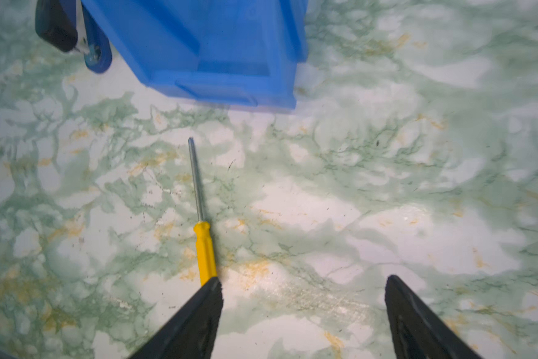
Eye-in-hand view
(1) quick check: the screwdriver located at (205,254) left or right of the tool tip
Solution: Left!
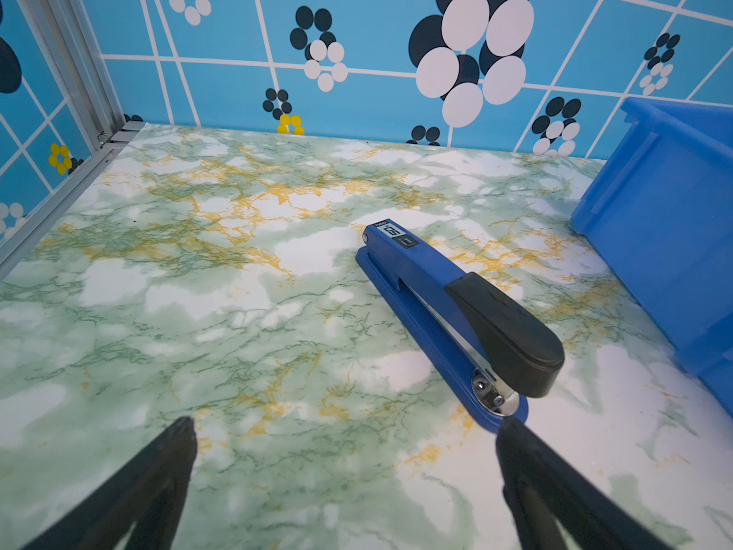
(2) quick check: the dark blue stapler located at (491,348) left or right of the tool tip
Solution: Right!
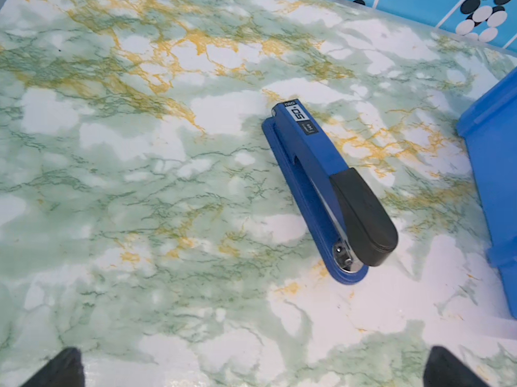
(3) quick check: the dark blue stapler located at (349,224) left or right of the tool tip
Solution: Right!
